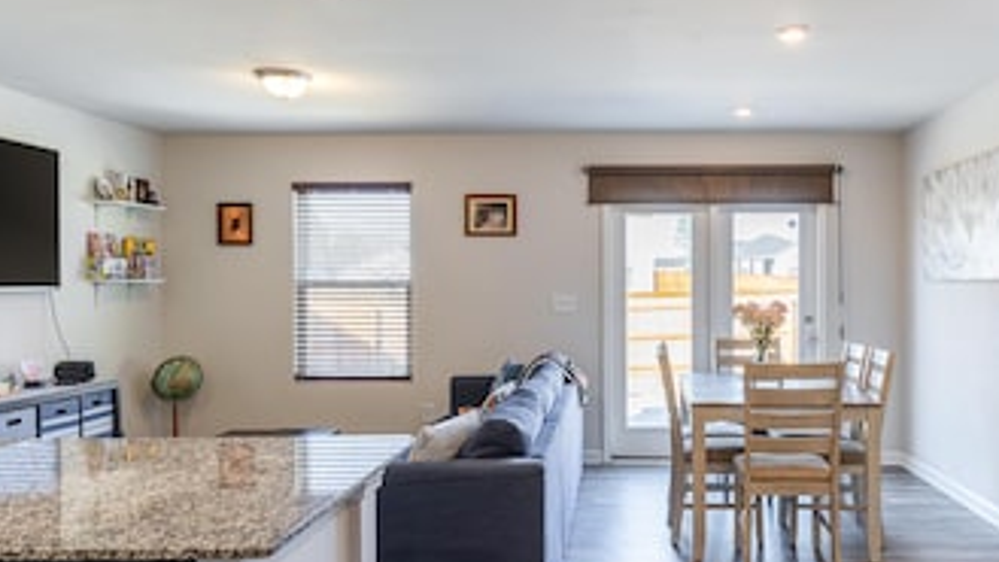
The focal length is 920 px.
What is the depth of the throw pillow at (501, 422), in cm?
349.6
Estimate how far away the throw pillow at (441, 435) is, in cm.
370.4
